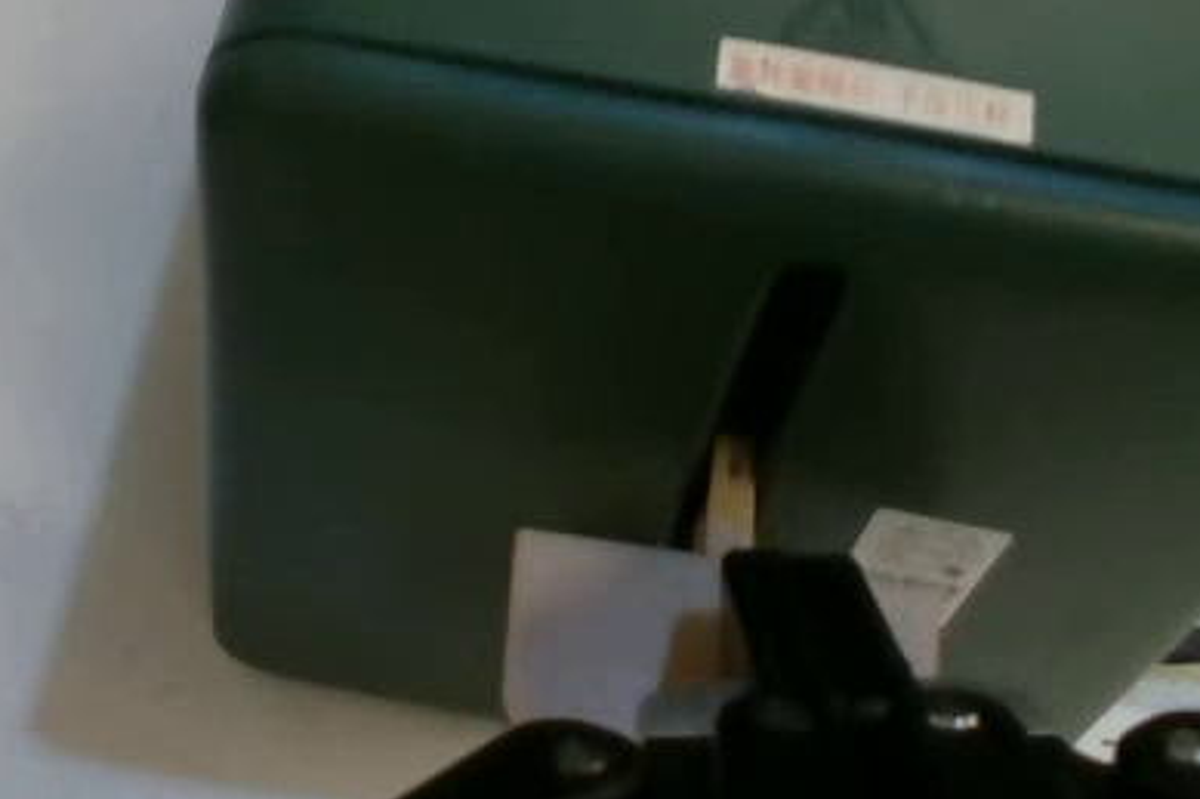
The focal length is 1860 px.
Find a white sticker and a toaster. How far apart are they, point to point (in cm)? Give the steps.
White sticker: pixel (800, 75), depth: about 18.0 cm
Toaster: pixel (667, 57), depth: about 18.0 cm
Offset across the image: about 1.3 cm
Depth offset = 18.0 - 18.0 = 0.0 cm
Distance = sqrt(offset across the image^2 + depth offset^2) = sqrt(1.3^2 + 0.0^2) = 1.3 cm
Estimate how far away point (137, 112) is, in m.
0.378
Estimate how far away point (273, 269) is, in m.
0.201
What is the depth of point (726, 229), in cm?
18.2
